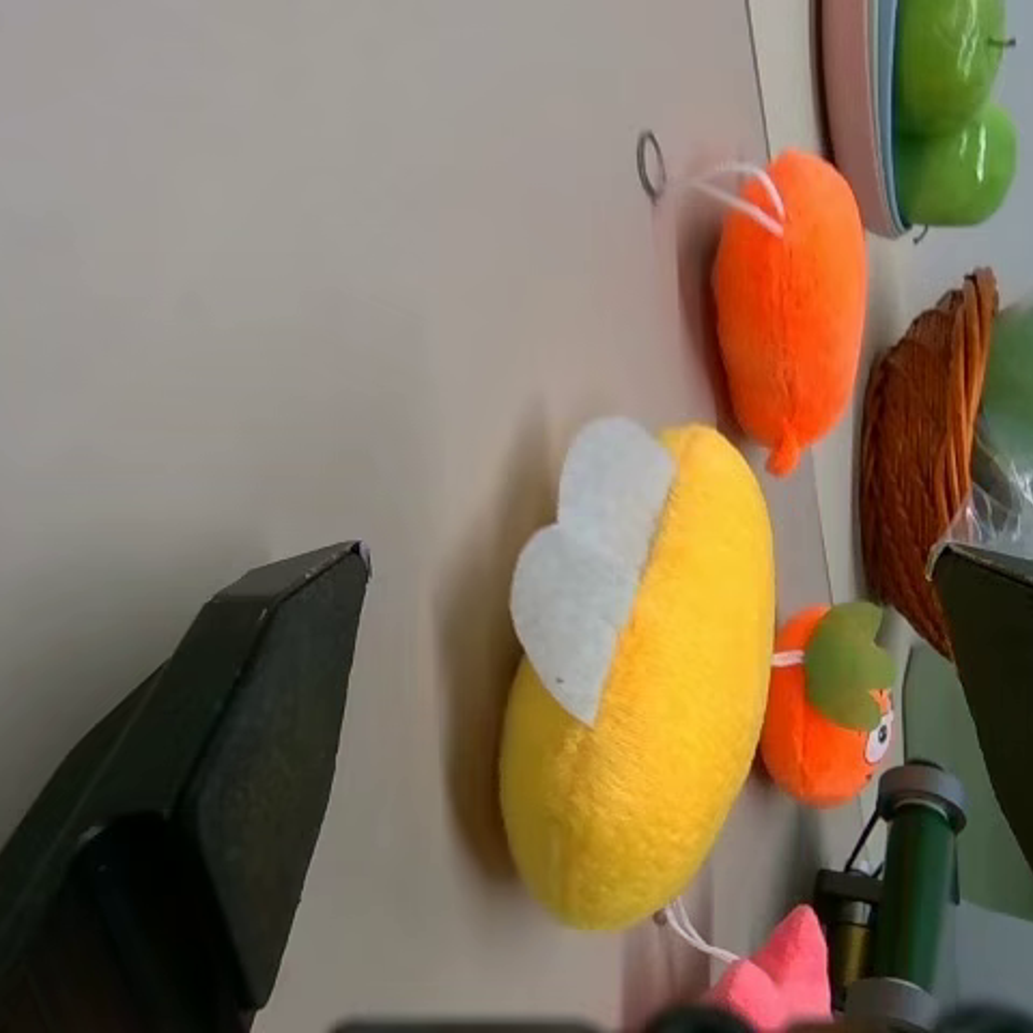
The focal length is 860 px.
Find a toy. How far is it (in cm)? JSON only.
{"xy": [642, 597], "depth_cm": 14.8}
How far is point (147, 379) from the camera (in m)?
0.09
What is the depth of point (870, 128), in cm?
40.2
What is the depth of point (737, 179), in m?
0.27
